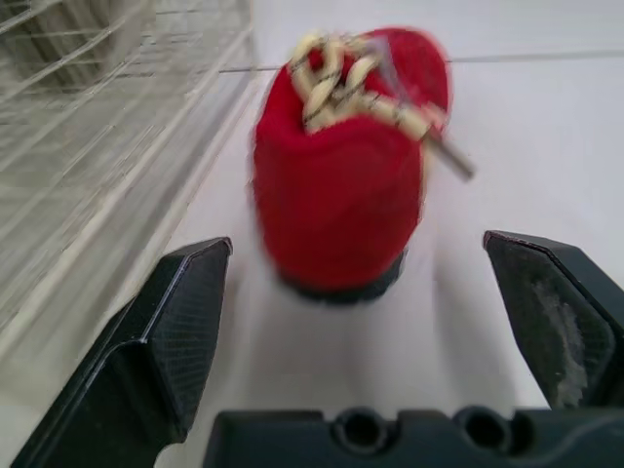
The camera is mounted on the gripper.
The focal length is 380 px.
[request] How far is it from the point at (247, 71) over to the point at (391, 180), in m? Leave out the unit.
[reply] 0.169
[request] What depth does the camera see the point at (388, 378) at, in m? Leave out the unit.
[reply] 0.110
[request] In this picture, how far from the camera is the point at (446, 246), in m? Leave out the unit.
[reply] 0.135
